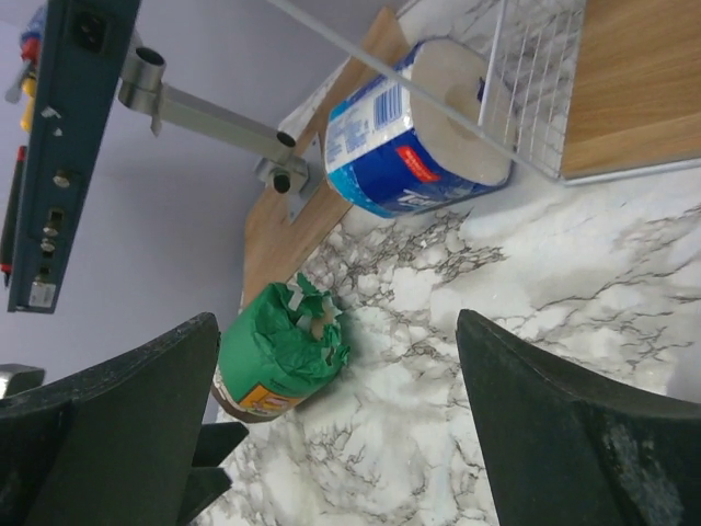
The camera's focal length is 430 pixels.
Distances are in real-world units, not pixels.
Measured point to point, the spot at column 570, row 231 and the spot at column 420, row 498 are 0.22 m apart.
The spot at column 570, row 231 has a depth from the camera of 0.27 m.
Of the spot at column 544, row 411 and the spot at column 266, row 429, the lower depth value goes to the spot at column 544, row 411.
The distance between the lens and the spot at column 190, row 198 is 0.78 m.
